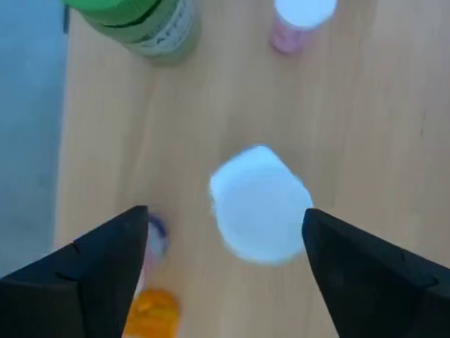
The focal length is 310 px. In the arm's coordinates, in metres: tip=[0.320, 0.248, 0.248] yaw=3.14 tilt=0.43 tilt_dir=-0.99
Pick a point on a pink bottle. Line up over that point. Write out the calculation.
Pink bottle: at (299, 15)
Where the gripper would land: (233, 215)
Error right in the picture ≈ 0.028 m
Error up in the picture ≈ 0.086 m
Picture right, in the arm's axes = (cos(yaw), sin(yaw)) = (cos(3.14), sin(3.14)) = (-1.000, 0.002)
Picture up, in the arm's axes = (-sin(yaw), cos(yaw)) = (-0.002, -1.000)
Move = error right × picture right + error up × picture up = 0.028 × (-1.000, 0.002) + 0.086 × (-0.002, -1.000) = (-0.028, -0.086) m
Goal = tip + move = (0.320, 0.248) + (-0.028, -0.086) = (0.292, 0.162) m
Distance to move = √((-0.028)² + (-0.086)²) = 0.090 m
Lined up to begin with (within 0.02 m)? 0.090 ≥ 0.02, so no
